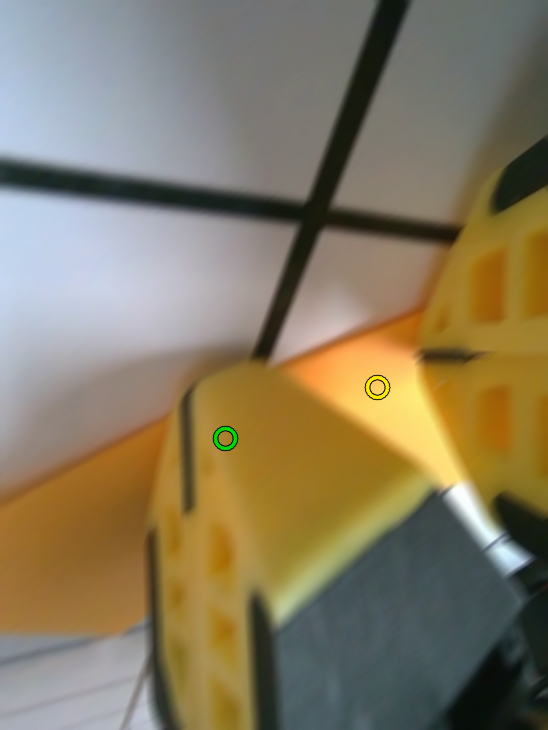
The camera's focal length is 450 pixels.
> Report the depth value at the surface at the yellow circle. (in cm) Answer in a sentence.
I'd estimate 10.7 centimetres.
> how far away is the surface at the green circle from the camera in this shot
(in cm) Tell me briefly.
About 7.1 centimetres from the camera.
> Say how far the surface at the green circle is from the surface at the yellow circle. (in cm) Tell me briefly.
Close to 4.9 centimetres.
